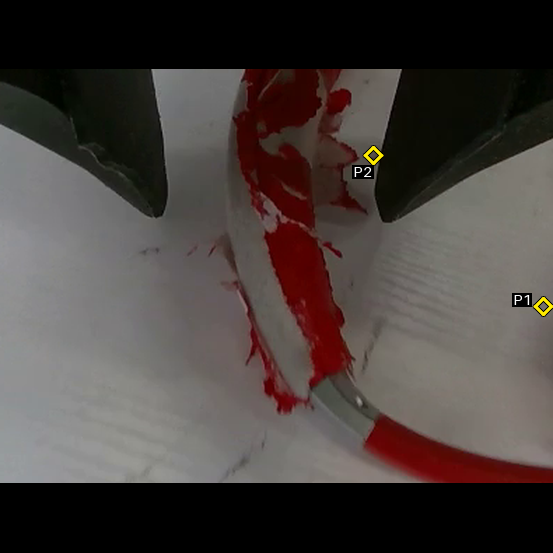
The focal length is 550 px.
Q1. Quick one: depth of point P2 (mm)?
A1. 161

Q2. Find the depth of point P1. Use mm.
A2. 148

